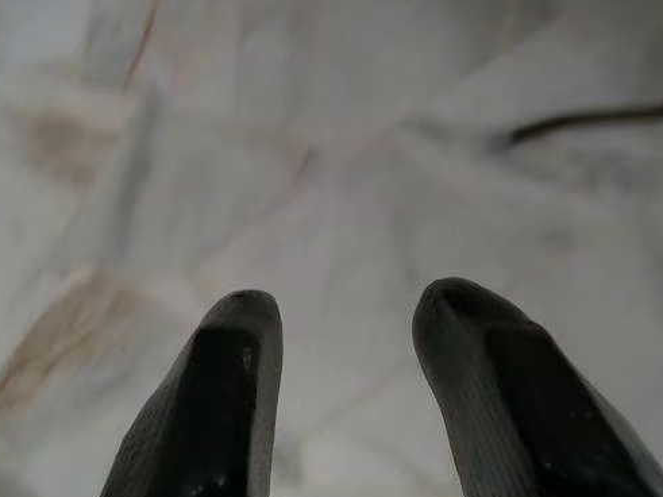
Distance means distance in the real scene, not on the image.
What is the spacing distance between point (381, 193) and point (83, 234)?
1.648 feet

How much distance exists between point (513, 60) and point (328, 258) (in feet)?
1.510

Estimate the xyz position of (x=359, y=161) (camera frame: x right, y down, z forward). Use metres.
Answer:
(0.045, -0.140, 0.894)

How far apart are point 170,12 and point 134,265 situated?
0.540 meters

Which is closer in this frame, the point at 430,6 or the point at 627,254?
the point at 627,254

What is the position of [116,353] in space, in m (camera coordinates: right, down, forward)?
(-0.332, 0.162, 0.826)

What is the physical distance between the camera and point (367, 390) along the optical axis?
2.502 ft

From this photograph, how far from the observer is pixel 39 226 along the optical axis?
92.2cm

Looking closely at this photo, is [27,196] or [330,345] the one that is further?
[27,196]

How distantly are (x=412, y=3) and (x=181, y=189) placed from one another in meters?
0.533

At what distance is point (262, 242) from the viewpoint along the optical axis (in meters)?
0.860

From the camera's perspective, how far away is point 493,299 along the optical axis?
9.1 centimetres

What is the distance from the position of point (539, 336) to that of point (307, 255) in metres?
0.769

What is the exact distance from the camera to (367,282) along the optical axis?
82.4cm

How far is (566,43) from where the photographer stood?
0.930 metres

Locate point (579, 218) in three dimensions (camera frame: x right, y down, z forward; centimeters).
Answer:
(37.9, -4.6, 84.7)

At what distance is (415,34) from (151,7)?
1.759 feet

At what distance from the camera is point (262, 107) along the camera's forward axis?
957 mm

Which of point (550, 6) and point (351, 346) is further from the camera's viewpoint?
point (550, 6)

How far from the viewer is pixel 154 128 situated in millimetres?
972

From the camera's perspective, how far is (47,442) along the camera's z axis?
31.52 inches
